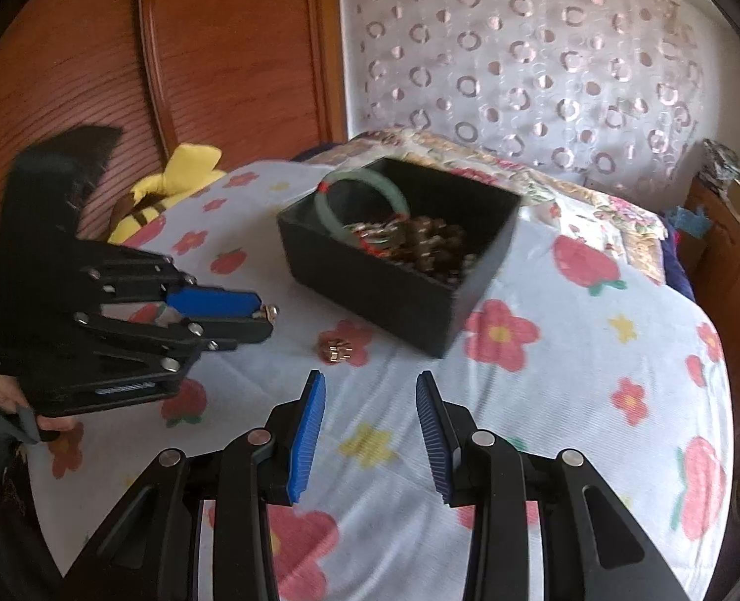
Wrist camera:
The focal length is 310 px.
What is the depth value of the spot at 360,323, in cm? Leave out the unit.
19.5
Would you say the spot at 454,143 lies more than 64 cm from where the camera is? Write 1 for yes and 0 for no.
1
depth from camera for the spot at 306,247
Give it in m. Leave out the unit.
0.185
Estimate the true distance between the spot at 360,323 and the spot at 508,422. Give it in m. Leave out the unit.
0.109
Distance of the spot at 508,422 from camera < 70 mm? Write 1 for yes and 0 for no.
0
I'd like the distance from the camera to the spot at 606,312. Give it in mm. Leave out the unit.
189
